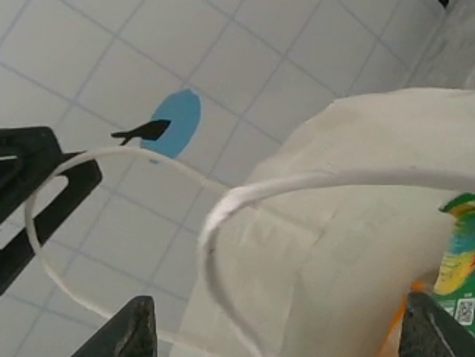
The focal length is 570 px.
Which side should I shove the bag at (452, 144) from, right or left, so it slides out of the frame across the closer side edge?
left

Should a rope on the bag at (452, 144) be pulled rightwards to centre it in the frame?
no

